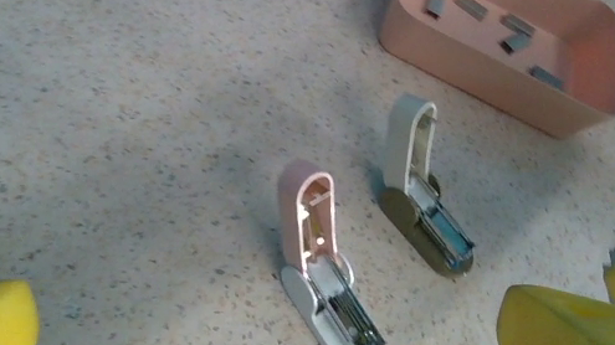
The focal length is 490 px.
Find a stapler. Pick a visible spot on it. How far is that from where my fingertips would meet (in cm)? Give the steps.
Where the fingertips would meet: at (264, 309), depth ≈ 9.3 cm
Stapler: at (317, 276), depth ≈ 24.0 cm
Forward = object depth - fingertip depth = 24.0 - 9.3 = 14.7 cm
Right of the fingertips ≈ 2.8 cm
Down from the fingertips ≈ 3.7 cm
Straight-line distance = √(forward² + right² + down²) = √(14.7² + 2.8² + 3.7²) = 15.4 cm
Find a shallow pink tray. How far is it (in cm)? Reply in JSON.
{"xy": [577, 36], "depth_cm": 41.4}
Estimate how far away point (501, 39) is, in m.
0.40
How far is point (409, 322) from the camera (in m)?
0.26
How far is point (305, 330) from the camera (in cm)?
24.6
